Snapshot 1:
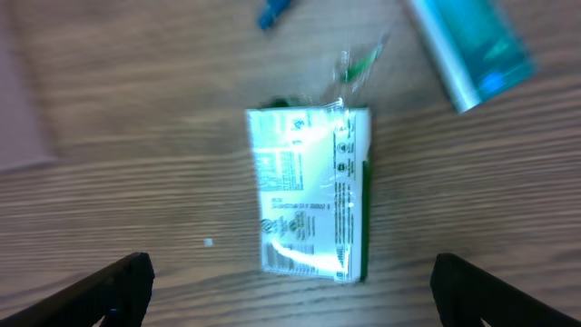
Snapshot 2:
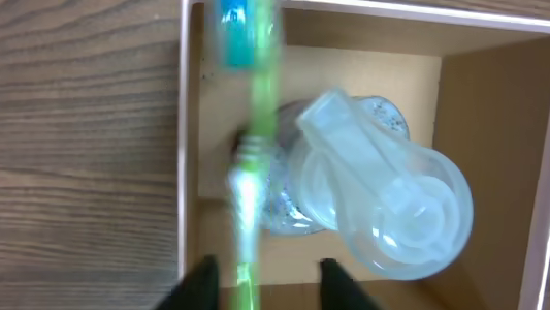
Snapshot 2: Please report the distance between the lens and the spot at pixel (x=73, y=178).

It's about 22.6 cm away.

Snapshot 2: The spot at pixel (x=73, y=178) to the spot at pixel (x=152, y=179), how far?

approx 5.2 cm

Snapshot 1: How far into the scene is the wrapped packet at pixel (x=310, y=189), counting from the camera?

About 14.8 cm from the camera.

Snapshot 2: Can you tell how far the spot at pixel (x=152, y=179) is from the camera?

Looks like 23.5 cm.

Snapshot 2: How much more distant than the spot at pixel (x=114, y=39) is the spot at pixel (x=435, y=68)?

That's about 4.0 cm.

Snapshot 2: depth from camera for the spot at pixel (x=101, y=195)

Somewhere near 23.1 cm.

